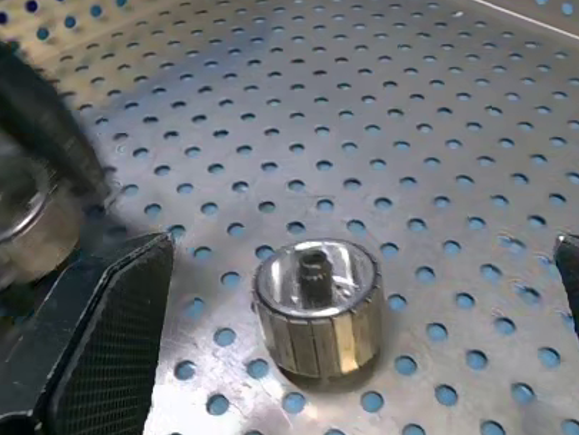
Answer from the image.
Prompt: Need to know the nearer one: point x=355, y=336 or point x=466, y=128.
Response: point x=355, y=336

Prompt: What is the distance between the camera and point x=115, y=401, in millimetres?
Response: about 74 millimeters

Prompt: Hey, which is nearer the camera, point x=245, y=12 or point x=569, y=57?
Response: point x=569, y=57

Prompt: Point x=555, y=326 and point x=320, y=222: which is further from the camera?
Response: point x=320, y=222

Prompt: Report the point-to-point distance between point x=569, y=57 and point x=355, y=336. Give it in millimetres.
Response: about 190 millimeters

